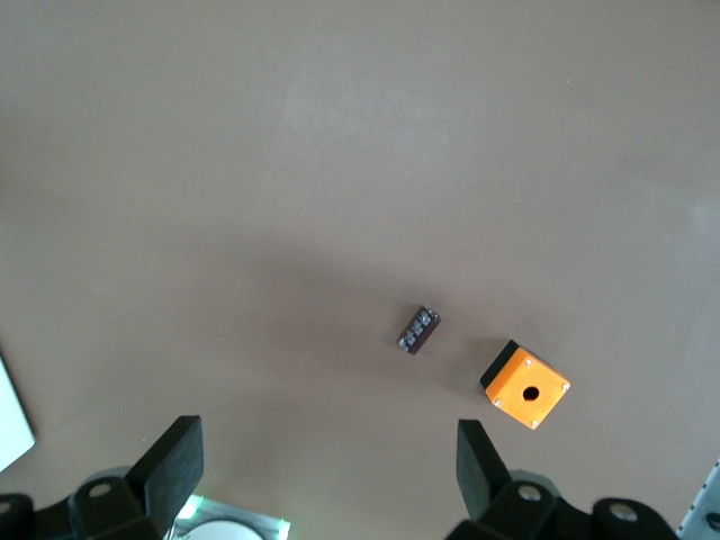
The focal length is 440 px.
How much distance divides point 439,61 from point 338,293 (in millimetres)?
320

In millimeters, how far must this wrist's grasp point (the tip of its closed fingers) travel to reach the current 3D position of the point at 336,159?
443

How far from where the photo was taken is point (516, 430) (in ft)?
2.083

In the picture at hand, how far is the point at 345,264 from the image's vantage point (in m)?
0.584

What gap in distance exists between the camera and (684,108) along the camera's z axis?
544 millimetres

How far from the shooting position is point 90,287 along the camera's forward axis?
590mm

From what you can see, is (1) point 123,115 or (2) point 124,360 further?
(2) point 124,360

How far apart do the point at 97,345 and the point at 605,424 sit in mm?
740

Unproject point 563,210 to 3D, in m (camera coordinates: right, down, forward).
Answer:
(0.263, -0.080, 0.570)

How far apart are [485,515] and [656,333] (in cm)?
63.6

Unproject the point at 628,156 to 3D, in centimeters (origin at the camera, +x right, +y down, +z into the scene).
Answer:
(34.2, -14.8, 55.6)

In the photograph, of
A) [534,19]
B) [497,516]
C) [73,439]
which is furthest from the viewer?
[73,439]

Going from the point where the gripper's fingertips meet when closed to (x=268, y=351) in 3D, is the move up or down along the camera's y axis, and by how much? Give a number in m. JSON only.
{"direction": "down", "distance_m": 0.052}

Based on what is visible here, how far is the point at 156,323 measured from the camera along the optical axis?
601 mm

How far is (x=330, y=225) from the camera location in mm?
574

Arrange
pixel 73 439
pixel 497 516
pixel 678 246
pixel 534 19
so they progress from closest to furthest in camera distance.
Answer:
pixel 497 516, pixel 534 19, pixel 678 246, pixel 73 439

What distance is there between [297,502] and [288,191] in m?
0.465

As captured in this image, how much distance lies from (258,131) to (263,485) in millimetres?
512

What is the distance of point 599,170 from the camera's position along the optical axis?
55.9 cm

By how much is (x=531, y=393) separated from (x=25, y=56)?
76.4cm

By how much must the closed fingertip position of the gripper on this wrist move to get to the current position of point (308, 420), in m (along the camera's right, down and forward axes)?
(-0.068, 0.156, 0.467)

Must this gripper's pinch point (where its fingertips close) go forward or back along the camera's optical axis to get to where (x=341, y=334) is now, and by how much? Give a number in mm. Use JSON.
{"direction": "forward", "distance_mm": 441}

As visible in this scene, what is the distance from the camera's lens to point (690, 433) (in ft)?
2.087

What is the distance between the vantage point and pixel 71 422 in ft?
2.072

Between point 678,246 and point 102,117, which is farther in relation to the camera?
point 678,246

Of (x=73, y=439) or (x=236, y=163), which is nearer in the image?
(x=236, y=163)

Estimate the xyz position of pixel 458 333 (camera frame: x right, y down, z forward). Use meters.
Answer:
(0.133, 0.086, 0.605)
